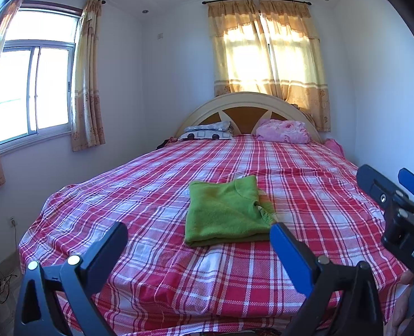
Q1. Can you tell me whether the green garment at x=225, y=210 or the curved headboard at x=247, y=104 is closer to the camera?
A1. The green garment.

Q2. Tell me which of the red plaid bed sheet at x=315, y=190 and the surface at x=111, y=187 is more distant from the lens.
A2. The surface at x=111, y=187.

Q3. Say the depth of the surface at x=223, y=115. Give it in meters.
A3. About 2.073 meters.

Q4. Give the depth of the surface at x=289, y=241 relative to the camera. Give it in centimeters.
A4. About 8.1 centimeters.

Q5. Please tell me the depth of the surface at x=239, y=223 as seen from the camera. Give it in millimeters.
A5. About 342 millimeters.

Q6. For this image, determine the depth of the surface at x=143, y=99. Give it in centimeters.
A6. About 230.5 centimeters.

